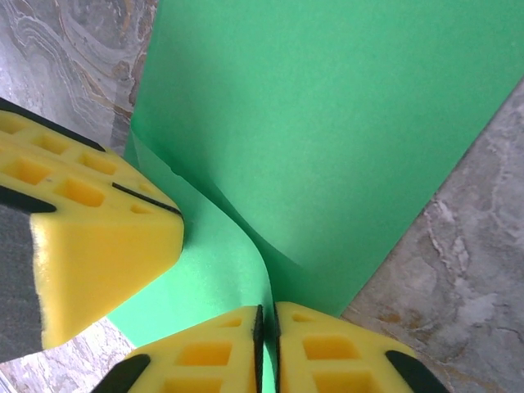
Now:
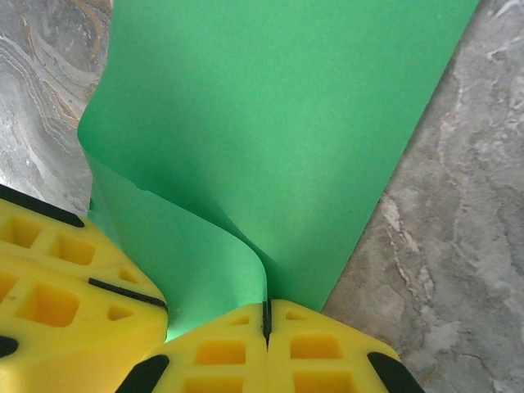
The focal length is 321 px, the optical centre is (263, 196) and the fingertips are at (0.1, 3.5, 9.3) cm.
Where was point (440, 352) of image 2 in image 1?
[473, 326]
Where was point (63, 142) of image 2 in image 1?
[91, 120]
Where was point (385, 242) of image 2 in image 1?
[418, 213]
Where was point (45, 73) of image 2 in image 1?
[74, 52]
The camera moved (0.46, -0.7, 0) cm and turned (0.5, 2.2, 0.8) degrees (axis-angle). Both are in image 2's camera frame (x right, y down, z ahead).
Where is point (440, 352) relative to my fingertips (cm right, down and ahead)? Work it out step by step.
In image 1: (473, 326)
Lens distortion: small
Corrected for the turn = (473, 326) rotated by (-0.5, -2.2, -0.8) degrees = (458, 323)
Disparity in y = 323 - 352 = -29 px
Pixels from centre = 323 - 196 = 127 px
Depth = (focal length * move down - pixels from centre * move ahead) / disparity = (321 * (-0.7) - 127 * 0) / (-29) = (-224.7 - 0) / (-29) = -224.7 / (-29) = 7.7 cm
Right of the camera = (x - centre x) * depth / focal length = (440 - 263) * 7.7 / 321 = 4.2 cm
Down from the camera = (y - centre y) * depth / focal length = (352 - 196) * 7.7 / 321 = 3.7 cm
From the fingertips = (right, down, depth) - fingertips = (4.2, 3.7, 7.7) - (0.1, 3.5, 9.3) = (4.1, 0.2, -1.6) cm
If I closed now, would that point be between the fingertips? maybe
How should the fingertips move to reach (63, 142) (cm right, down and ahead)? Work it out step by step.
In image 1: (91, 120)
Lens distortion: small
Corrected for the turn = (91, 120) rotated by (-0.5, -2.2, -0.8) degrees = (74, 124)
Disparity in y = 124 - 142 = -18 px
Pixels from centre = 124 - 196 = -72 px
Depth = (focal length * move down - pixels from centre * move ahead) / disparity = (321 * (-0.7) - (-72) * 0) / (-18) = (-224.7 - 0) / (-18) = -224.7 / (-18) = 12.5 cm
Right of the camera = (x - centre x) * depth / focal length = (63 - 263) * 12.5 / 321 = -7.8 cm
Down from the camera = (y - centre y) * depth / focal length = (142 - 196) * 12.5 / 321 = -2.1 cm
From the fingertips = (right, down, depth) - fingertips = (-7.8, -2.1, 12.5) - (0.1, 3.5, 9.3) = (-7.9, -5.6, 3.2) cm
If I closed now, would that point be between the fingertips? no
